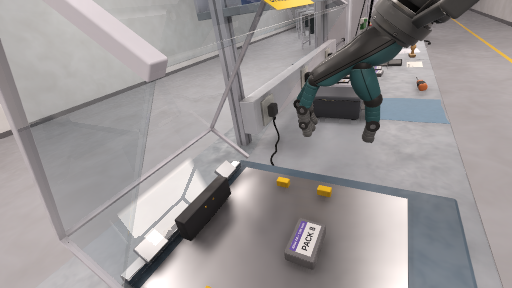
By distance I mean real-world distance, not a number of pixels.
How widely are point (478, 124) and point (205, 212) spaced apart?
265.9cm

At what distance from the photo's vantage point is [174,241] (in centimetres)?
39.3

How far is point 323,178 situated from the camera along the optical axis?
0.479m

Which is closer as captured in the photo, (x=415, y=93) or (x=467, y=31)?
(x=415, y=93)

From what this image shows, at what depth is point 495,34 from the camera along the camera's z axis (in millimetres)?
5010

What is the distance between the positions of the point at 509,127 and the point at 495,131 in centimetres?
14.4

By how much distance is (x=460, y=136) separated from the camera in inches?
77.80

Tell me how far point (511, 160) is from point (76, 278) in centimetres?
241.4

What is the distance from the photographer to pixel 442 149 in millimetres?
647

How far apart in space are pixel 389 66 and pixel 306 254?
143.6cm

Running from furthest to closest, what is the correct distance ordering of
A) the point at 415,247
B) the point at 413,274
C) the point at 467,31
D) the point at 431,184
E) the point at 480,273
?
the point at 467,31, the point at 431,184, the point at 480,273, the point at 415,247, the point at 413,274

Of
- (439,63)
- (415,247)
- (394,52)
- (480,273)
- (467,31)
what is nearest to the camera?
(394,52)

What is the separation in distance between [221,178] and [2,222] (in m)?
2.380

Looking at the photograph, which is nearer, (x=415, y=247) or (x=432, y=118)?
(x=415, y=247)

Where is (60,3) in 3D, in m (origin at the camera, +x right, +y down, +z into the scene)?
(-0.064, -0.046, 0.078)

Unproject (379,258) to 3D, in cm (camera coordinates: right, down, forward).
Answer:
(16.4, 15.2, 31.7)

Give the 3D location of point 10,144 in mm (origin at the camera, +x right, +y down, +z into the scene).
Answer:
(-3373, 7, 3291)

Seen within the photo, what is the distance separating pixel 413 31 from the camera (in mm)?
243

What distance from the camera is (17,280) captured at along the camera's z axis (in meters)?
1.352

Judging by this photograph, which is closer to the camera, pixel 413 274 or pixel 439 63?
pixel 413 274

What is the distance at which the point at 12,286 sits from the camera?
1.323 meters

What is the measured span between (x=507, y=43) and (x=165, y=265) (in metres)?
6.365

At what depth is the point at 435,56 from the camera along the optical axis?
4.181m
